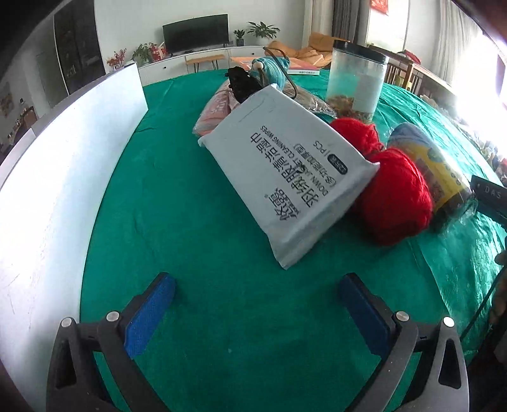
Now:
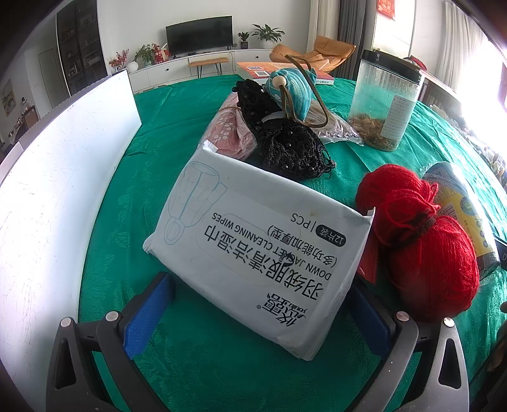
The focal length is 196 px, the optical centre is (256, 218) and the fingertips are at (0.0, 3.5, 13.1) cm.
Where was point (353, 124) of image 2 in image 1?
[330, 102]
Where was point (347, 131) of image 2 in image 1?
[322, 106]
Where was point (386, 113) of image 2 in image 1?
[355, 89]
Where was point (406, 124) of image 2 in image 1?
[376, 99]
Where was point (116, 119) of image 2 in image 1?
[126, 104]
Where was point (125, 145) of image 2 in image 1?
[134, 125]
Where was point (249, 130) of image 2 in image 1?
[238, 102]
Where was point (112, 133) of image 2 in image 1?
[123, 116]
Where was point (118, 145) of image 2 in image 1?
[128, 126]
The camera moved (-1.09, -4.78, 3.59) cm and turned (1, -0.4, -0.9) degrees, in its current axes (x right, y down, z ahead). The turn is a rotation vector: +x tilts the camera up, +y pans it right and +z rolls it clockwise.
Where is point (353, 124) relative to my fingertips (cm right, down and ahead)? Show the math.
In image 1: (330, 102)
Lens distortion: too large to triangulate
Depth: about 20.9 cm
Right of the camera: about 12.5 cm
Down from the camera: about -12.2 cm
From the fingertips = (right, down, depth) - fingertips = (12.5, -12.2, 20.9) - (0.0, 3.5, 13.1) = (12.5, -15.7, 7.8) cm
Would closing now pinch that exact spot? no
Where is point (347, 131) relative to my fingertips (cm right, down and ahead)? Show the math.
In image 1: (322, 106)
Lens distortion: too large to triangulate
Depth: about 19.1 cm
Right of the camera: about 10.5 cm
Down from the camera: about -9.9 cm
From the fingertips = (right, down, depth) - fingertips = (10.5, -9.9, 19.1) - (0.0, 3.5, 13.1) = (10.5, -13.4, 6.0) cm
Would closing now pinch that exact spot? no
